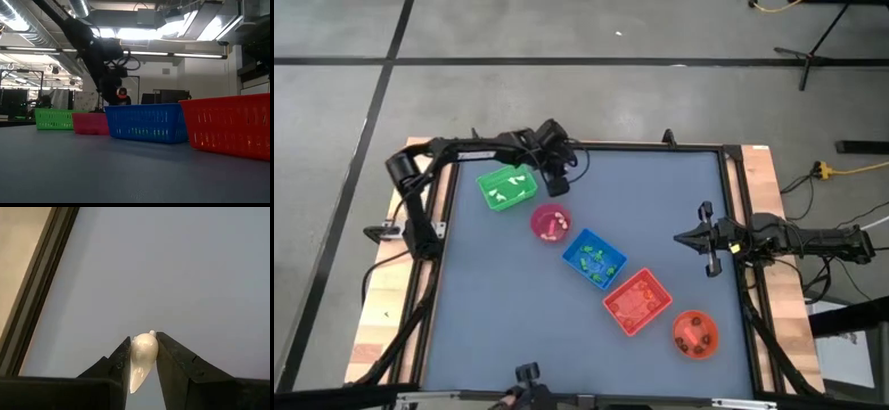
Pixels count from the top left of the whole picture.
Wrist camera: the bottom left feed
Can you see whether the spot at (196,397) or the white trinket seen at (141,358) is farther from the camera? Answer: white trinket seen at (141,358)
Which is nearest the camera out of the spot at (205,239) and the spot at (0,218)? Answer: spot at (205,239)
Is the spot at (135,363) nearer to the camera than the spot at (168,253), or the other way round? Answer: spot at (135,363)
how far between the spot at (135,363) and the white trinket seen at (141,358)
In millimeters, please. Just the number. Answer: 4
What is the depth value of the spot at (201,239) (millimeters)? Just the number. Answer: 191
